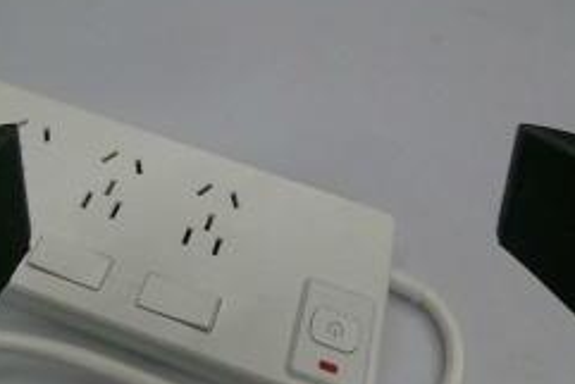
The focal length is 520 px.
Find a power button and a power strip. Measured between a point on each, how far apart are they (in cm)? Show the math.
Power button: at (332, 325), depth ≈ 19.1 cm
Power strip: at (199, 261), depth ≈ 20.1 cm
Offset across the image ≈ 5.4 cm
Depth offset = 20.1 − 19.1 = 1.0 cm
Straight-line distance = √(offset across the image² + depth offset²) = √(5.4² + 1.0²) = 5.5 cm
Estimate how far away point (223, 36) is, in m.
0.31
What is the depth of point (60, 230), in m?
0.20
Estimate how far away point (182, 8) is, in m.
0.32
